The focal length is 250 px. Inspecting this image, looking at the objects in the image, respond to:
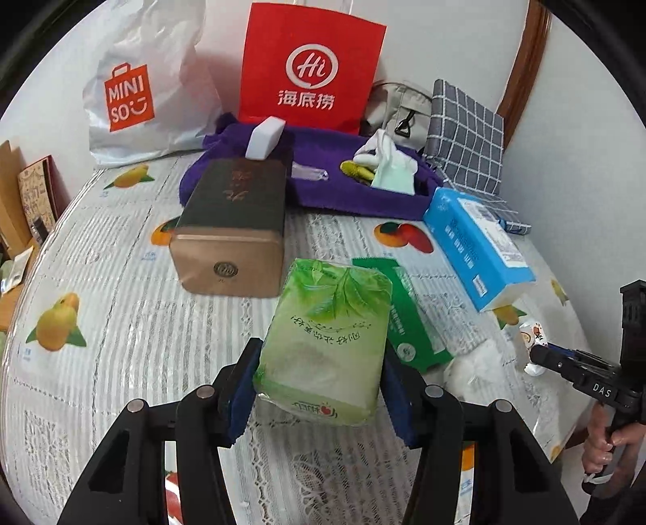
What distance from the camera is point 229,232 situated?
0.149 metres

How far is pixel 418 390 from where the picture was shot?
3.07 inches

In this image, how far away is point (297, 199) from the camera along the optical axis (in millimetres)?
258

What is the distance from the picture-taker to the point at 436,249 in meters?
0.287

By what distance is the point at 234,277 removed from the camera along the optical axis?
17.4cm

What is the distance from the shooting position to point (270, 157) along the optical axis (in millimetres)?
340

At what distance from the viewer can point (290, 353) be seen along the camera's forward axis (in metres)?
0.100

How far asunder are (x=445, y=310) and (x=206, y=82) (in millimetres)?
455

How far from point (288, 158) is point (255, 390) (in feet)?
1.120

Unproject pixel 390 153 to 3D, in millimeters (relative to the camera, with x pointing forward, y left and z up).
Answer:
(304, -99, 177)

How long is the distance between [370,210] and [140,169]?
0.347 meters

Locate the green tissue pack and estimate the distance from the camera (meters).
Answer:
(327,343), 0.102 meters

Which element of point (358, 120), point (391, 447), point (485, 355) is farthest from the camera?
point (358, 120)

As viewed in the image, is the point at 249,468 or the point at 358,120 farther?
the point at 358,120

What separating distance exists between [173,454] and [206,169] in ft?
0.753

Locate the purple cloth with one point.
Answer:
(323, 189)

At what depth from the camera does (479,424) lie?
60 millimetres

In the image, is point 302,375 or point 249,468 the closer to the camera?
point 302,375

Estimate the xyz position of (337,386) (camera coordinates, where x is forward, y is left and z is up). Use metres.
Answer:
(0.092, -0.007, -0.042)
